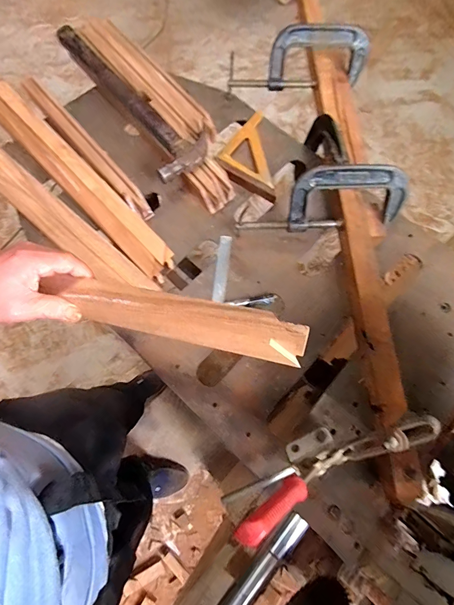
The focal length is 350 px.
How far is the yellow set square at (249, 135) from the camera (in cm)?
65.6
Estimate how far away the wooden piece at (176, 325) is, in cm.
34.2
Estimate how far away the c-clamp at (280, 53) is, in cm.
67.9
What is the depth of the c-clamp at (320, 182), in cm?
57.7
